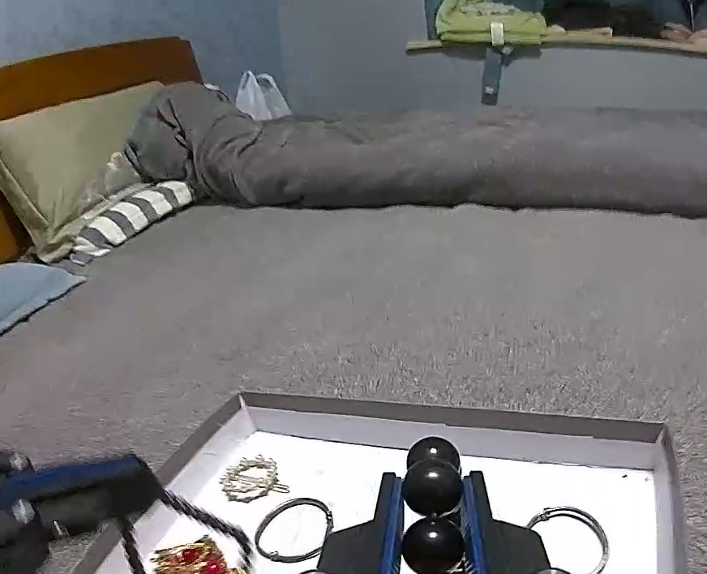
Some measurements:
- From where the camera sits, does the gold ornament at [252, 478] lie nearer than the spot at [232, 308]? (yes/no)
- Yes.
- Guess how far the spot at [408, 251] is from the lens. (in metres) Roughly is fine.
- 0.65 m.
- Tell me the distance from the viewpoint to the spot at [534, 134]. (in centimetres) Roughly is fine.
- 78 cm.
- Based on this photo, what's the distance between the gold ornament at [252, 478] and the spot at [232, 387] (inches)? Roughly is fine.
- 5 in.
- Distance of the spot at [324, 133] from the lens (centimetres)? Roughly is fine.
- 103 cm.
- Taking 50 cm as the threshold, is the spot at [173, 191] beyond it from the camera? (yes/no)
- Yes.
